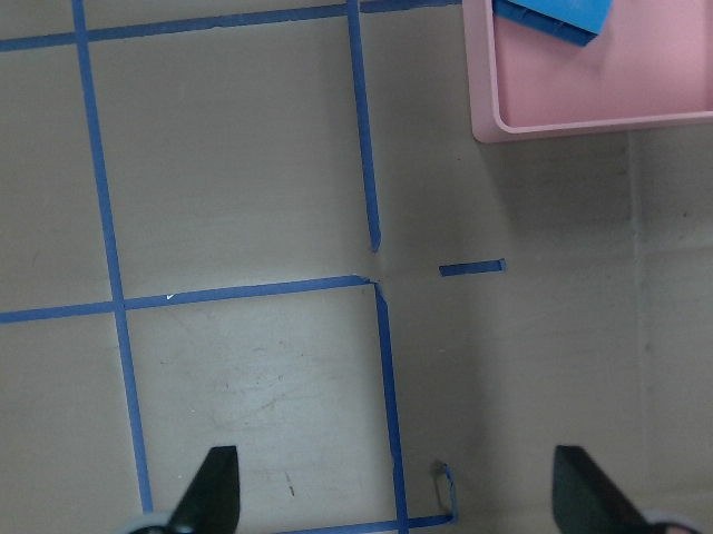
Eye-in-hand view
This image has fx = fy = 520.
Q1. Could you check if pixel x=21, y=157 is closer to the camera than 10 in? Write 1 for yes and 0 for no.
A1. 0

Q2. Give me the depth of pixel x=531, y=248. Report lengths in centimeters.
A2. 47.3 cm

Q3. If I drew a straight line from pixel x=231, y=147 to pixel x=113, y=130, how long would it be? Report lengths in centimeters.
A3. 10.6 cm

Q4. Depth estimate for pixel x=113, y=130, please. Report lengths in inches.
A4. 18.1 in

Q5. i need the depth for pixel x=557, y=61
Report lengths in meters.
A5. 0.459 m

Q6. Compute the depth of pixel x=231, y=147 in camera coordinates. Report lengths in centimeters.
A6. 46.2 cm

